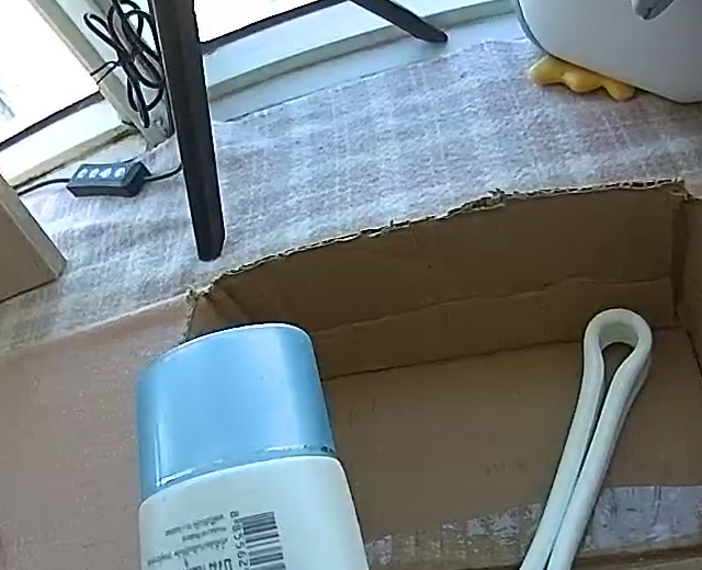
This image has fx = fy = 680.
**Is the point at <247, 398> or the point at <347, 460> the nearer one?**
point at <247, 398>

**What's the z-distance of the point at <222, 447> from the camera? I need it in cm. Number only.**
11.5

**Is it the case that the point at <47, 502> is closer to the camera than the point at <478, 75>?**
Yes

